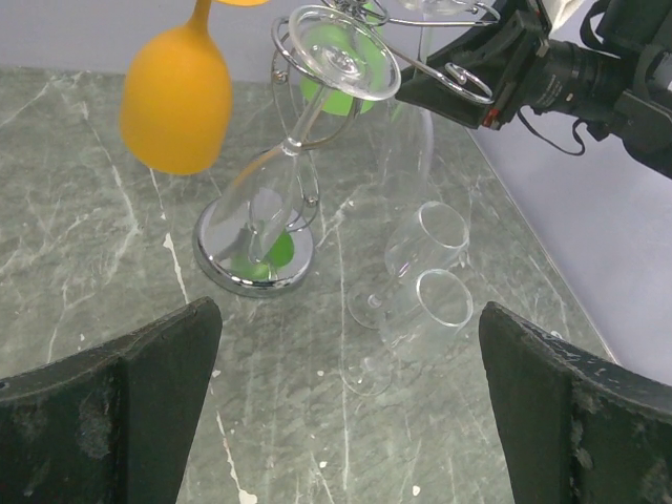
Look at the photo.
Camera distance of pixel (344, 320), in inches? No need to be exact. I'd say 22 inches.
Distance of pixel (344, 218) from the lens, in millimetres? It's about 648 millimetres away.
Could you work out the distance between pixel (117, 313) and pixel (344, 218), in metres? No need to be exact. The distance is about 0.31 metres.
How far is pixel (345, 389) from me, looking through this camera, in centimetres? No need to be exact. I'd estimate 51 centimetres.
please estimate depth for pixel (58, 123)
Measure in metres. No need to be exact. Approximately 0.57 metres.
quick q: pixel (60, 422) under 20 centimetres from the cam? Yes.
